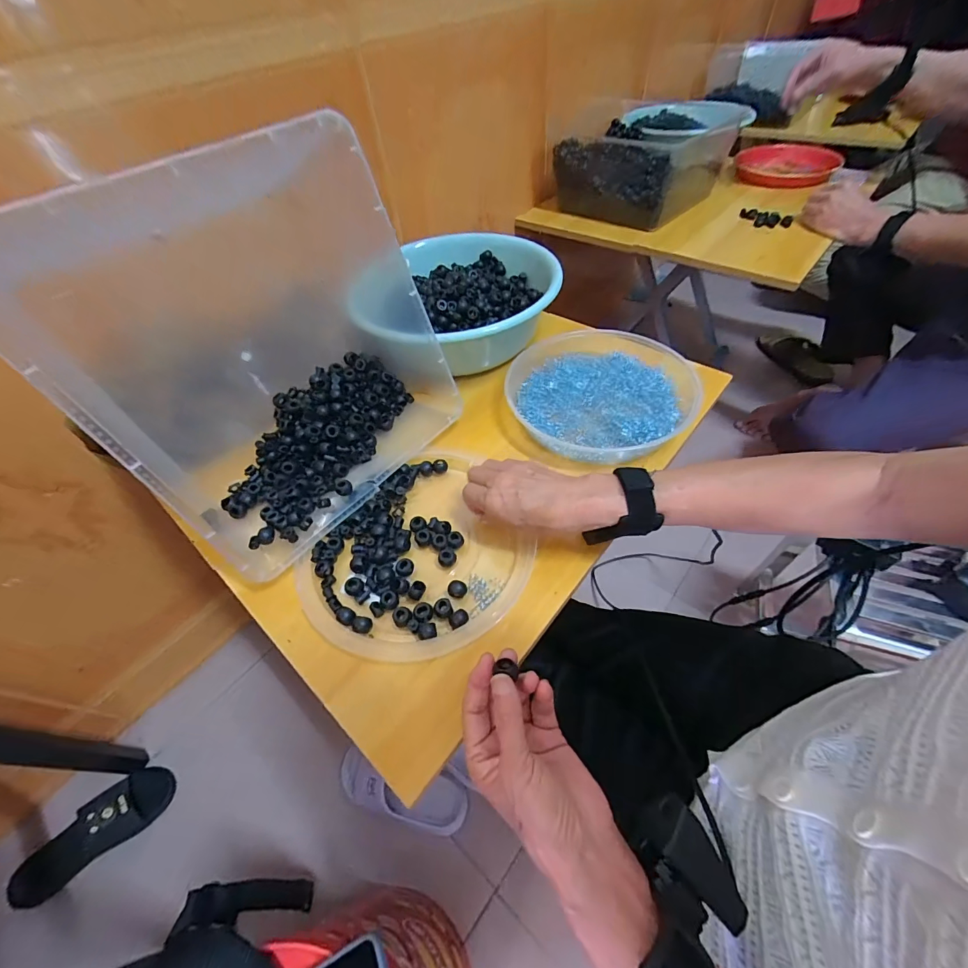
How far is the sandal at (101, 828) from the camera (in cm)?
69.9
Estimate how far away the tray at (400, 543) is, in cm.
40.8
